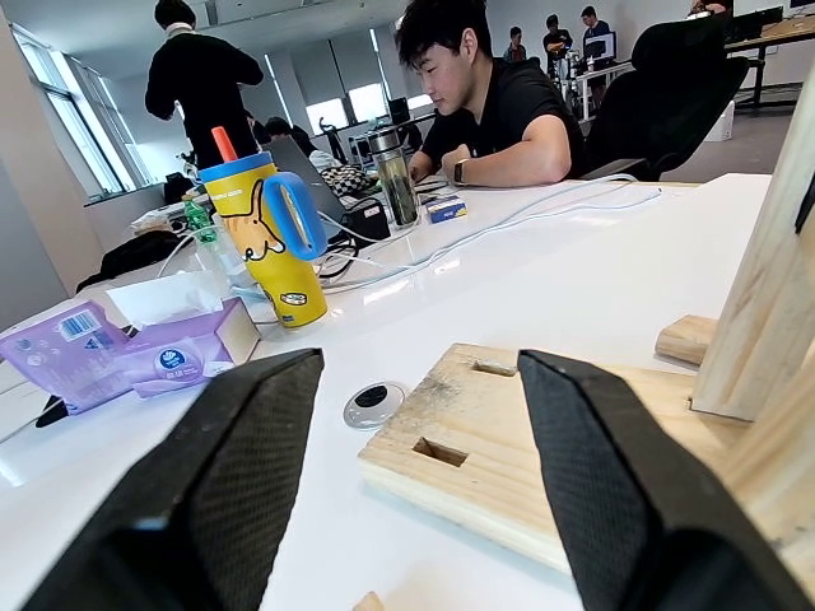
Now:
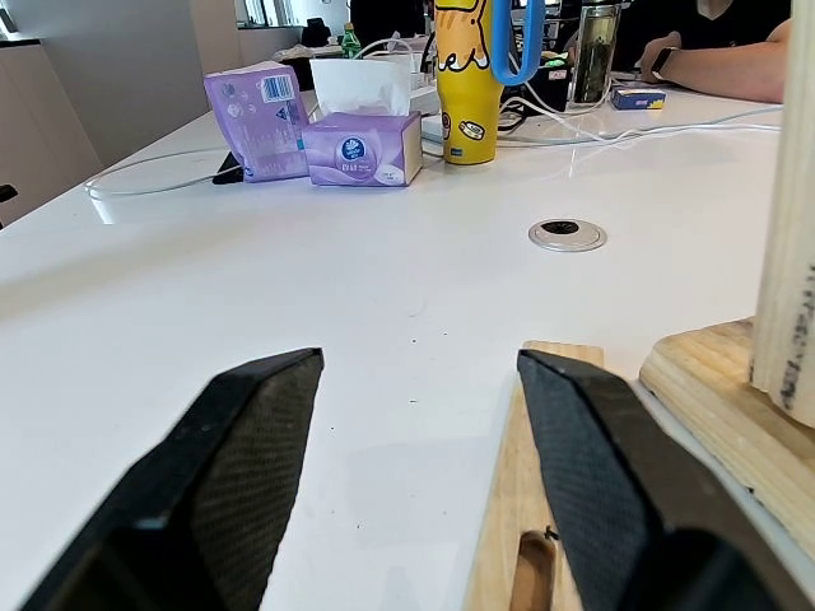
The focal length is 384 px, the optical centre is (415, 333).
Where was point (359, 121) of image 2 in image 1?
[173, 329]
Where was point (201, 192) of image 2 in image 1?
[21, 447]
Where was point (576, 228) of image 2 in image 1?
[385, 393]
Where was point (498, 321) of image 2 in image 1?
[303, 561]
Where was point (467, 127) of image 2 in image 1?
[289, 298]
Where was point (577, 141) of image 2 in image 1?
[396, 272]
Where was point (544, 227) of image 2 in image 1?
[357, 401]
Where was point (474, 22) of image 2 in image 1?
[256, 221]
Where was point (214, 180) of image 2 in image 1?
[38, 422]
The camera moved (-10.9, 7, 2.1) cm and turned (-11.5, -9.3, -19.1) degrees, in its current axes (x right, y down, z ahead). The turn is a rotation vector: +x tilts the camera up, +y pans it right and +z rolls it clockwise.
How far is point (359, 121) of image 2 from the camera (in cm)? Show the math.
In image 1: (173, 329)
Lens distortion: small
With the camera's turn undone = (173, 329) rotated by (11.5, 9.3, 19.1) degrees = (270, 189)
Parallax in x = 270 − 359 = -89 px
Pixels from centre = 270 − 415 = -145 px
Depth = (focal length × move right − pixels from centre × move ahead) / parallax = (384 × (-10.9) − (-145) × 2.1) / (-89) = (-4185.6 − (-304.5)) / (-89) = -3881.1 / (-89) = 43.6 cm
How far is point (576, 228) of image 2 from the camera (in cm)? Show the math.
In image 1: (385, 393)
Lens distortion: small
With the camera's turn undone = (385, 393) rotated by (11.5, 9.3, 19.1) degrees = (441, 314)
Parallax in x = 441 − 576 = -135 px
Pixels from centre = 441 − 415 = 26 px
Depth = (focal length × move right − pixels from centre × move ahead) / parallax = (384 × (-10.9) − 26 × 2.1) / (-135) = (-4185.6 − 54.6) / (-135) = -4240.2 / (-135) = 31.4 cm
